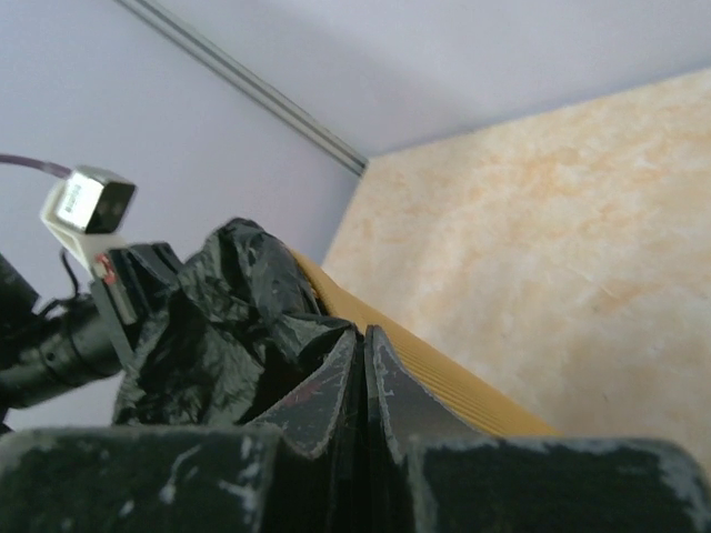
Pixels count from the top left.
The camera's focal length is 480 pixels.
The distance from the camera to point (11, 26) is 0.692 metres.
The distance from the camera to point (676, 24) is 0.438 metres.
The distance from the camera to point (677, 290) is 0.381 metres.
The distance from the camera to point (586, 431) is 0.388 metres.
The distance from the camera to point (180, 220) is 0.822 metres.
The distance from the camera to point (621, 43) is 0.479 metres.
